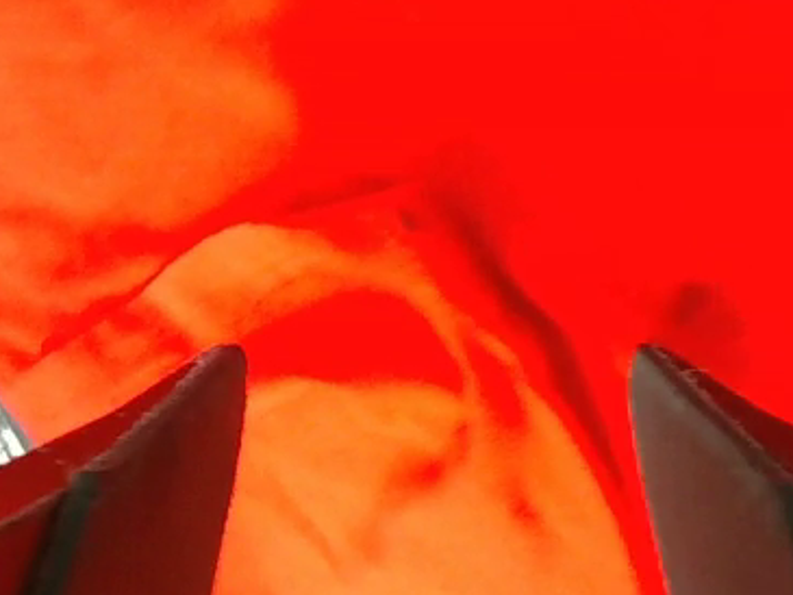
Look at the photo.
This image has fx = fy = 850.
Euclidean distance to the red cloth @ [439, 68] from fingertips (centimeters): 5.3
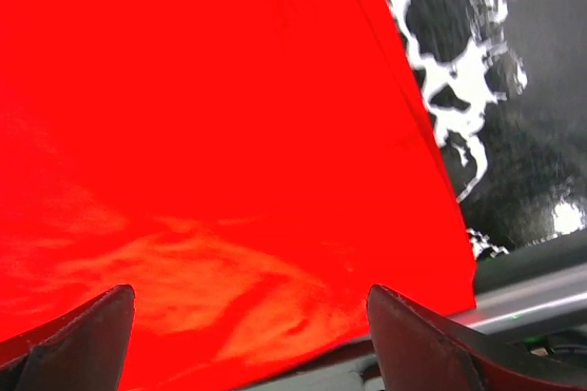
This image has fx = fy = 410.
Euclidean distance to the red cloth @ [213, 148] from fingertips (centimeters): 7.7
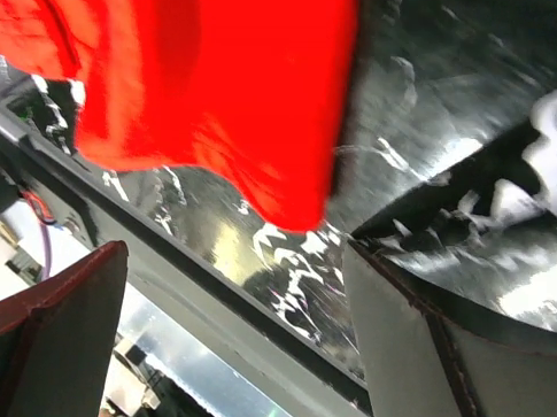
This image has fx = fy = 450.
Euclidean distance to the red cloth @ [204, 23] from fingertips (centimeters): 7.3
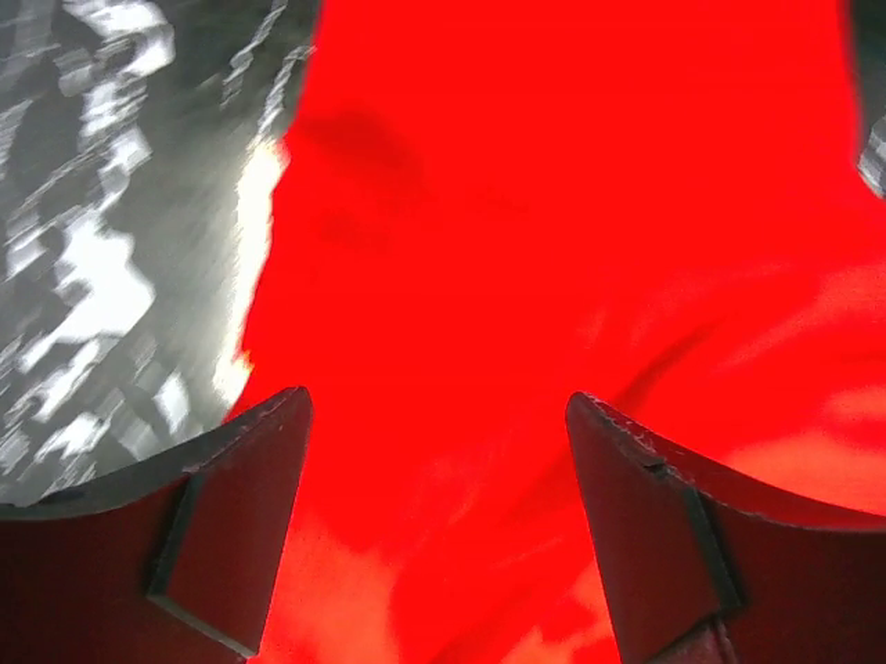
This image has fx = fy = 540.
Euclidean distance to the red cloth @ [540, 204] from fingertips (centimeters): 7.6
